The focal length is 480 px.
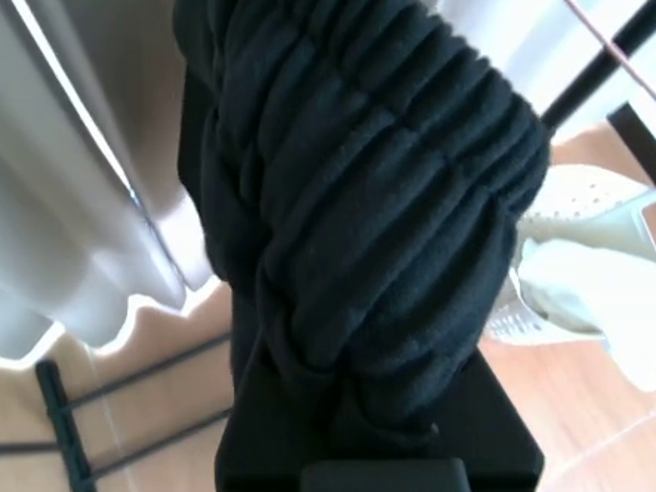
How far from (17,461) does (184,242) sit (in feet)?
2.123

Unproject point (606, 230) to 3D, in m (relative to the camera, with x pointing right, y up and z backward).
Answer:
(0.669, 0.037, -1.172)

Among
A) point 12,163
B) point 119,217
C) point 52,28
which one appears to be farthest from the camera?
point 119,217

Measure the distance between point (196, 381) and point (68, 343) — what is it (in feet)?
1.062

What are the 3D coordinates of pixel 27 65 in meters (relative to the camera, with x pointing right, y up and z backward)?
(-0.297, 0.178, -0.464)

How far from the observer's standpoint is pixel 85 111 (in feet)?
1.783

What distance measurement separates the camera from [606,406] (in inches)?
49.26

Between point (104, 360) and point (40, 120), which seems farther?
point (104, 360)

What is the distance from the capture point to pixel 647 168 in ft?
5.036

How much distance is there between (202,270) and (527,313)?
720 mm

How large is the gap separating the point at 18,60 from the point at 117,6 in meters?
0.109

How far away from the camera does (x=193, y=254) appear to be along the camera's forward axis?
1026mm

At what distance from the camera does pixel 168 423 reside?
1.100 m

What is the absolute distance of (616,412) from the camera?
1249 millimetres

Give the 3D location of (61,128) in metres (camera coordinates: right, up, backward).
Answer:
(-0.312, 0.138, -0.552)

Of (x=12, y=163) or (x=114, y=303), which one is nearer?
(x=12, y=163)

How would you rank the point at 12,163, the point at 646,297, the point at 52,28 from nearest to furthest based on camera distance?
the point at 52,28, the point at 12,163, the point at 646,297

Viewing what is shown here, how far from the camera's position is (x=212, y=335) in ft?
3.904

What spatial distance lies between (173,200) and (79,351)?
1.914 feet

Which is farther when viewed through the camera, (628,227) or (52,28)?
(628,227)

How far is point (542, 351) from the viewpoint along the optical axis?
1.288 meters

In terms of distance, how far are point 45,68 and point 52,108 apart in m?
0.058

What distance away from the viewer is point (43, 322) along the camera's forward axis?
0.985 meters
